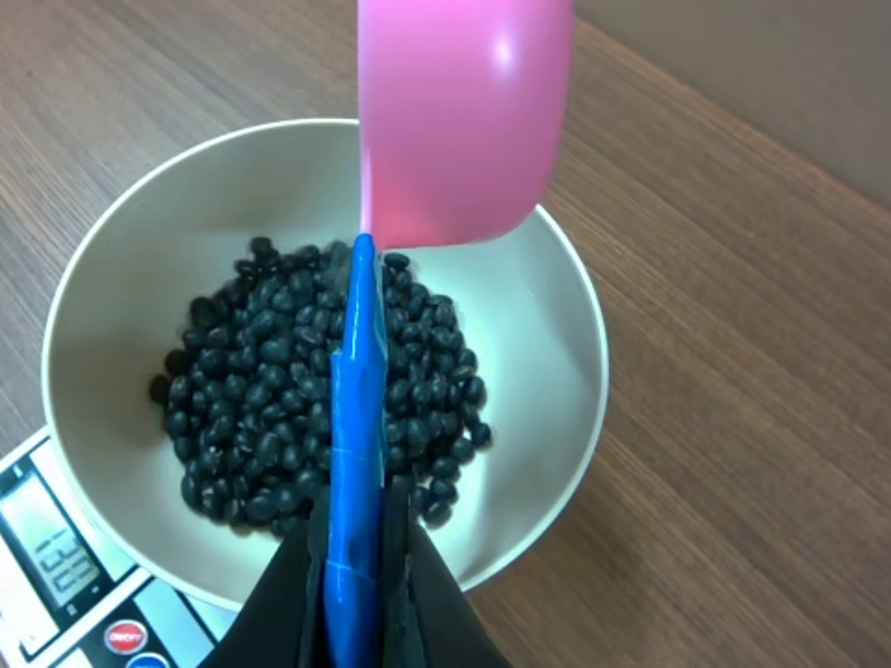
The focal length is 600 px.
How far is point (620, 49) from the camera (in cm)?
40.0
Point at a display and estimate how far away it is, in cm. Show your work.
Position in the image: (60, 559)
Edges: (25, 554), (68, 525)
Apparent size = sqrt((68 - 25)**2 + (554 - 525)**2) = 52 px
Physical size ~ 1.9 cm
Depth = focal length * physical size / apparent size = 600 * 1.9 / 52 = 21.9 cm
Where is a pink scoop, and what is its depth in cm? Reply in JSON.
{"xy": [464, 58], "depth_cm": 10.3}
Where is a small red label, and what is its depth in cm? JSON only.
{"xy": [127, 637], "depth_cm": 21.4}
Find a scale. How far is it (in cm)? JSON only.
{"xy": [77, 611], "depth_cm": 21.8}
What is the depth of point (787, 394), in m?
0.285
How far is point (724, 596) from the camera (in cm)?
24.3
